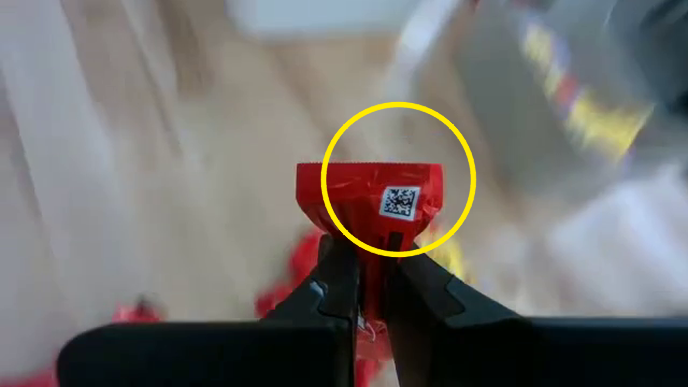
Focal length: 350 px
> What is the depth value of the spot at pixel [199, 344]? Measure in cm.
About 3.5 cm.
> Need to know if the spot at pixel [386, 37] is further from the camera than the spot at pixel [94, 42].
Yes.
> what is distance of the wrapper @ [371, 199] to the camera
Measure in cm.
About 8.4 cm.
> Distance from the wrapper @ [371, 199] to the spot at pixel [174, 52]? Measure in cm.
About 26.0 cm.
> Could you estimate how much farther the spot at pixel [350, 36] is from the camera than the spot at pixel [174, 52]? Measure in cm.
About 5.3 cm.
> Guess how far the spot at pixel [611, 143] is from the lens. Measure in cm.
About 27.8 cm.
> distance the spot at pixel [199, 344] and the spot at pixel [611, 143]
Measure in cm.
About 33.9 cm.
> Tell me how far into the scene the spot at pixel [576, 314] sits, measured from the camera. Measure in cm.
About 25.7 cm.
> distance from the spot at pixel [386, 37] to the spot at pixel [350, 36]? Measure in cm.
About 3.6 cm.
